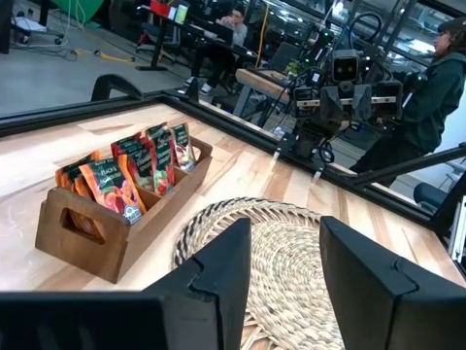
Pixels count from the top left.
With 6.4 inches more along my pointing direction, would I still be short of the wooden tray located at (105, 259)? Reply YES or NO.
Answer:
NO.
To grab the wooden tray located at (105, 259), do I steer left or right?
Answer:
left
